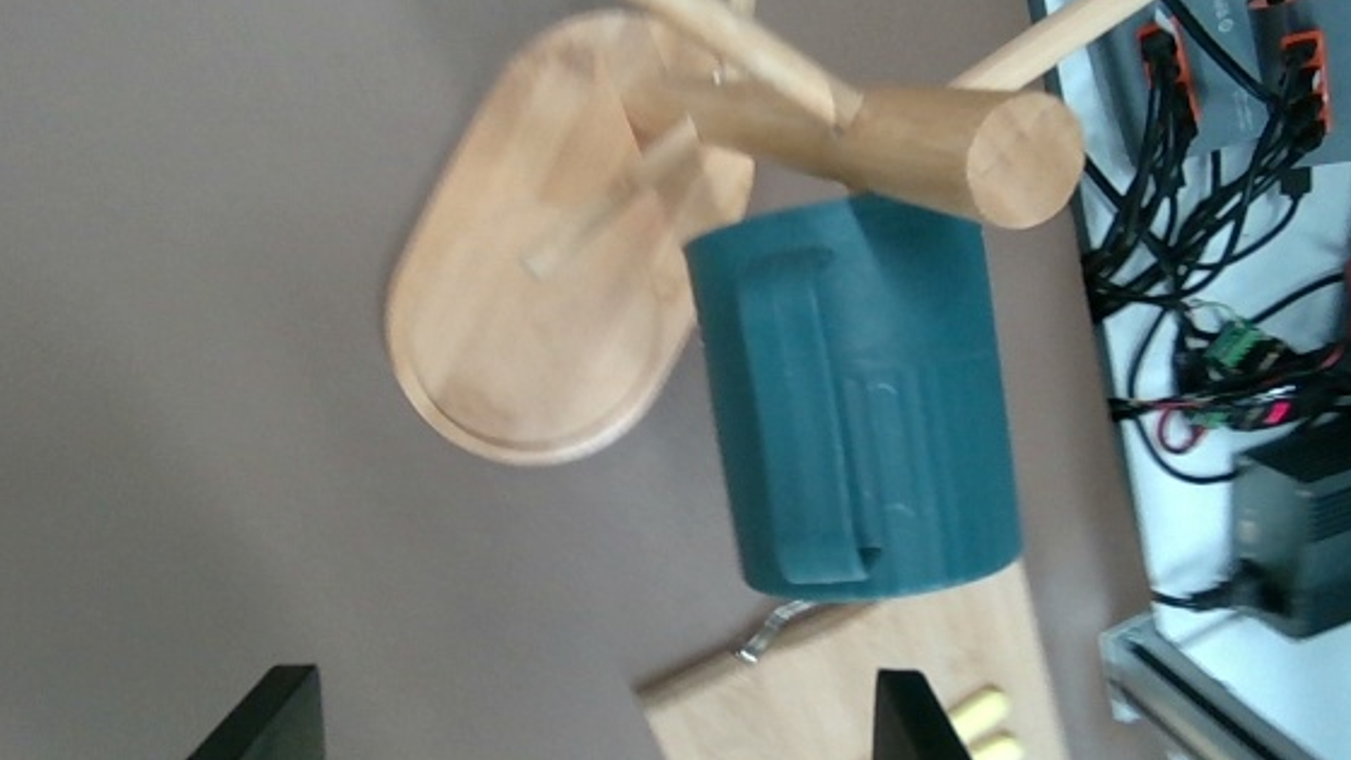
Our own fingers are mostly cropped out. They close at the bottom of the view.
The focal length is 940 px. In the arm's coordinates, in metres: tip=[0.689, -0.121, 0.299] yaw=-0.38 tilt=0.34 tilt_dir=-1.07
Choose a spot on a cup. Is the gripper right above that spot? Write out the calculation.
Cup: pixel (855, 396)
Where the gripper would land: (465, 324)
Error right in the picture: about 0.073 m
Error up in the picture: about 0.037 m, after correcting for the viewing angle (in raw pixels, the point is below the landing spot)
Picture right, in the arm's axes = (cos(yaw), sin(yaw)) = (cos(-0.38), sin(-0.38)) = (0.929, -0.371)
Picture up, in the arm's axes = (-sin(yaw), cos(yaw)) = (0.371, 0.929)
Move = error right * picture right + error up * picture up = 0.073 * (0.929, -0.371) + 0.037 * (0.371, 0.929) = (0.082, 0.007) m
New position = tip + move = (0.689, -0.121) + (0.082, 0.007) = (0.771, -0.114) m
Length of the move = sqrt(0.082^2 + 0.007^2) = 0.082 m
Lined up (within 0.02 m)? 0.082 >= 0.02, so no
